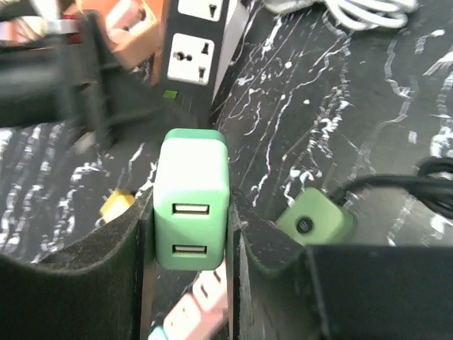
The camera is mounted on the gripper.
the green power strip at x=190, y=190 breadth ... 26 mm
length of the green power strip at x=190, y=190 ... 55 mm
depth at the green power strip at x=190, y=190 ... 116 mm
